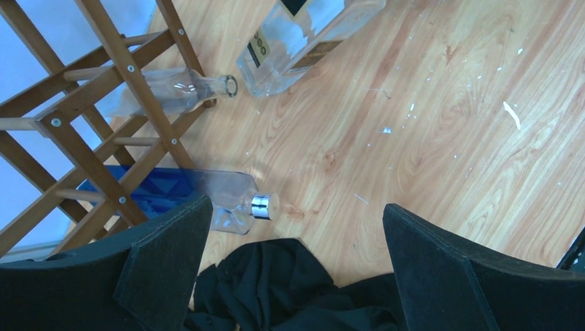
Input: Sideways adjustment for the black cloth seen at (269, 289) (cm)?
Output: left by 3.5 centimetres
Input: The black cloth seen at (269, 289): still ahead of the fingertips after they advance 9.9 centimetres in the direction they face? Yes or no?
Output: no
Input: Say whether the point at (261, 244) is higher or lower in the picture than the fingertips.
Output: lower
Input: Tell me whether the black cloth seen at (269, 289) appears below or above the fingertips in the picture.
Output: below
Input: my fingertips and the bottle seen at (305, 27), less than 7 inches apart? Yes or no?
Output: no
